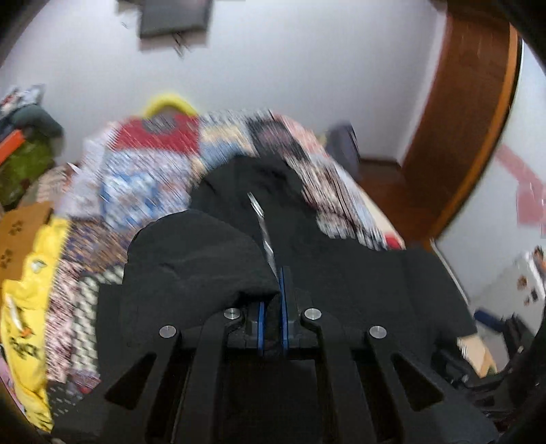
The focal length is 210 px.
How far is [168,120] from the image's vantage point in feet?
1.647

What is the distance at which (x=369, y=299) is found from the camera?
0.926ft

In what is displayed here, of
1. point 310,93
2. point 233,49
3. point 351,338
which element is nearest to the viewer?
point 351,338

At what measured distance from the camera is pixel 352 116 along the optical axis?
1.408 meters

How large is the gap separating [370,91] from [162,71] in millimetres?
1451

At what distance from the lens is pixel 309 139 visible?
2.189 ft

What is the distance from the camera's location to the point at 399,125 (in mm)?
1560

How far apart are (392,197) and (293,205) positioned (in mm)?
1485

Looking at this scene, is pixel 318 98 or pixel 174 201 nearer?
pixel 174 201

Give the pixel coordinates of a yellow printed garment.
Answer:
(26, 300)

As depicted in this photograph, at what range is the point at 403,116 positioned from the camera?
4.886 feet

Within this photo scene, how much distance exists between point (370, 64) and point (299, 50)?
1.869ft

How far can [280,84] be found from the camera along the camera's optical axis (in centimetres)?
112.8

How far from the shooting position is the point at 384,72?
45.24 inches

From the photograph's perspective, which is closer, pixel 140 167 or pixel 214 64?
pixel 140 167

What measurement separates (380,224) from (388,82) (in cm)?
147.0

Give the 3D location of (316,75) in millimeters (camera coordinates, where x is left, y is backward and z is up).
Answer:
(-281, -1118, 948)

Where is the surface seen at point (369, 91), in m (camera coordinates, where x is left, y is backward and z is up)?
(-0.737, -1.268, 0.984)
